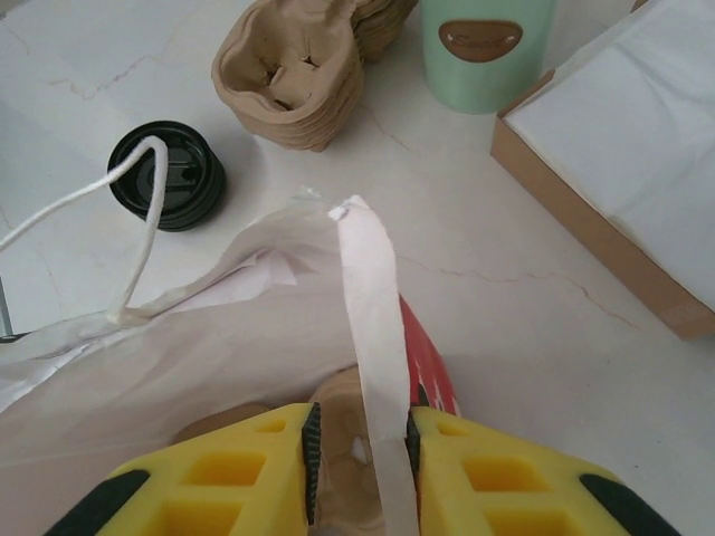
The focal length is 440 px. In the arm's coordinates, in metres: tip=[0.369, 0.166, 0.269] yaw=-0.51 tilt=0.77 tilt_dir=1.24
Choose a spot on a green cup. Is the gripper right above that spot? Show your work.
Green cup: pixel (486, 50)
Spot straight below the gripper: (361, 424)
Gap right in the image ~ 0.063 m
Gap up in the image ~ 0.252 m
Image right, in the arm's axes = (cos(yaw), sin(yaw)) = (cos(-0.51), sin(-0.51)) = (0.873, -0.488)
Image up, in the arm's axes = (-sin(yaw), cos(yaw)) = (0.488, 0.873)
Move = gap right * image right + gap up * image up = 0.063 * (0.873, -0.488) + 0.252 * (0.488, 0.873) = (0.178, 0.189) m
Target = tip + move = (0.369, 0.166) + (0.178, 0.189) = (0.547, 0.355) m
Length of the move = sqrt(0.178**2 + 0.189**2) = 0.260 m
Lined up (within 0.02 m)? 0.260 >= 0.02, so no
